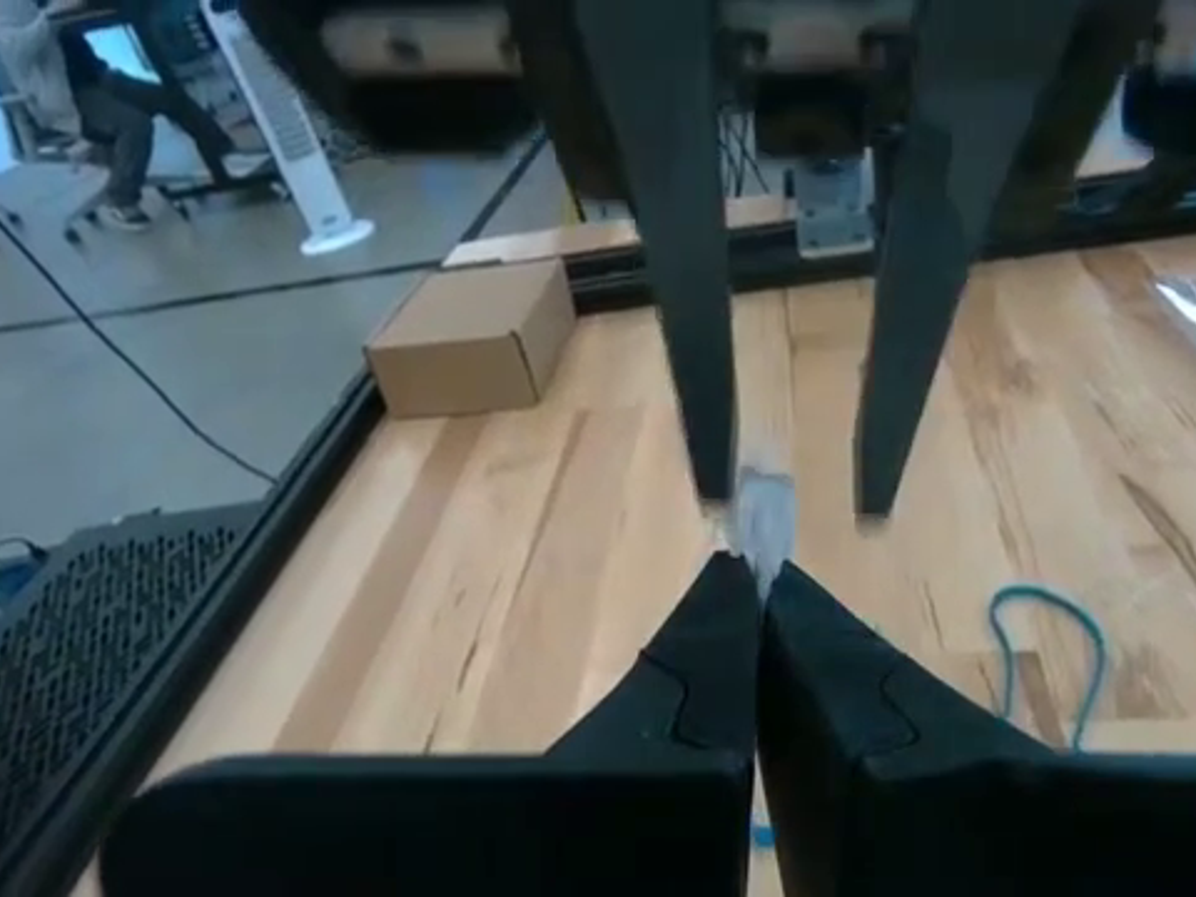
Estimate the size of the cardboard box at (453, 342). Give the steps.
Actual span ≈ 13.2 cm
Opposite edges: (366, 353), (572, 329)
Apparent span = √((572 − 366)² + (353 − 329)²) = 207 px
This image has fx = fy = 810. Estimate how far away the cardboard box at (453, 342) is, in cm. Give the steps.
Distance from the camera = focal length × actual span ÷ apparent span = 810 × 13.2 ÷ 207 = 51.7 cm
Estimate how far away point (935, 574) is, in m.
0.34
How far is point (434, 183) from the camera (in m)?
3.54
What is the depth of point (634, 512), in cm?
40.6
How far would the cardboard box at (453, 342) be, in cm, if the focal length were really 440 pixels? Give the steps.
Distance from the camera = focal length × actual span ÷ apparent span = 440 × 13.2 ÷ 207 = 28.1 cm
